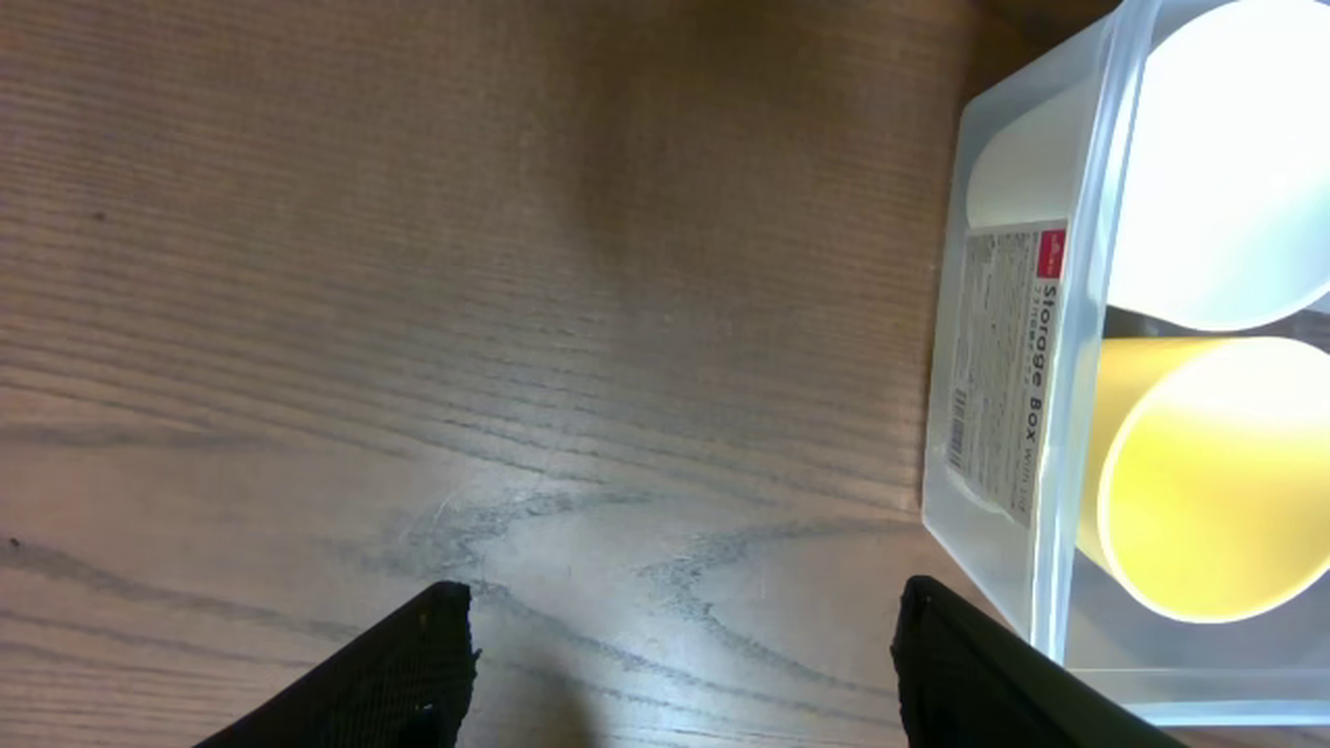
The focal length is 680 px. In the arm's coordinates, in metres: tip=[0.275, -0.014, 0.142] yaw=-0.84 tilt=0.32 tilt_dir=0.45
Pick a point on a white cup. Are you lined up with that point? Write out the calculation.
White cup: at (1220, 252)
Spot straight below the gripper: (629, 403)
Error right in the image ≈ 0.150 m
Error up in the image ≈ 0.055 m
Image right, in the arm's axes = (cos(yaw), sin(yaw)) = (cos(-0.84), sin(-0.84)) = (0.667, -0.745)
Image up, in the arm's axes = (-sin(yaw), cos(yaw)) = (0.745, 0.667)
Move = error right * image right + error up * image up = 0.150 * (0.667, -0.745) + 0.055 * (0.745, 0.667) = (0.141, -0.075) m
New position = tip + move = (0.275, -0.014) + (0.141, -0.075) = (0.416, -0.089) m
Length of the move = sqrt(0.141^2 + (-0.075)^2) = 0.160 m
Lined up (within 0.02 m)? 0.160 >= 0.02, so no
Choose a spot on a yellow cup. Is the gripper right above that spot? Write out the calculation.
Yellow cup: at (1208, 470)
Spot straight below the gripper: (629, 403)
Error right in the image ≈ 0.172 m
Error up in the image ≈ -0.009 m
Image right, in the arm's axes = (cos(yaw), sin(yaw)) = (cos(-0.84), sin(-0.84)) = (0.667, -0.745)
Image up, in the arm's axes = (-sin(yaw), cos(yaw)) = (0.745, 0.667)
Move = error right * image right + error up * image up = 0.172 * (0.667, -0.745) + (-0.009) * (0.745, 0.667) = (0.108, -0.134) m
New position = tip + move = (0.275, -0.014) + (0.108, -0.134) = (0.383, -0.148) m
Length of the move = sqrt(0.108^2 + (-0.134)^2) = 0.172 m
Lined up (within 0.02 m)? 0.172 >= 0.02, so no
